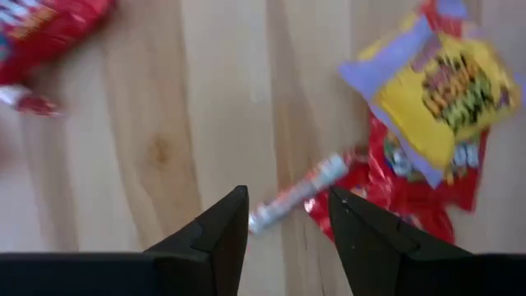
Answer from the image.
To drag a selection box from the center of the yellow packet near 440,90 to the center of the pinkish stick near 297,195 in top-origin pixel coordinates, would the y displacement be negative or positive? positive
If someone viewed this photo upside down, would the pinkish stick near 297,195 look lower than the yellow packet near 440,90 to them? no
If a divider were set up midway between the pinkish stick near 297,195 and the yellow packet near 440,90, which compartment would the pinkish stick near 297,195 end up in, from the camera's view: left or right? left
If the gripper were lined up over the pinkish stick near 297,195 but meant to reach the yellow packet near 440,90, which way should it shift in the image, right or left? right
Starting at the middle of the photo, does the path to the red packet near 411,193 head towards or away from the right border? towards
